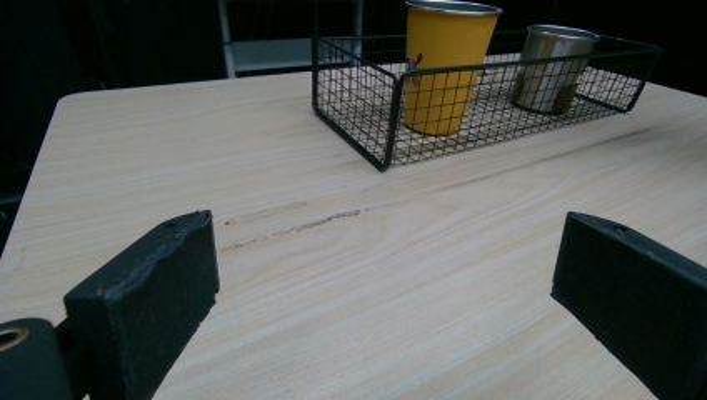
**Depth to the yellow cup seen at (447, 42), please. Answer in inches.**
Approximately 12.5 in.

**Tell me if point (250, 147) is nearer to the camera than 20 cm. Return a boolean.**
False

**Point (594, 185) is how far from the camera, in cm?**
It's 29.7 cm away.

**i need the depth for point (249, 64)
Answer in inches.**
85.2 in, roughly.

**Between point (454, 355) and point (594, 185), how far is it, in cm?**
21.9 cm

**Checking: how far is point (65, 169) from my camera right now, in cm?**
Approximately 28.1 cm.

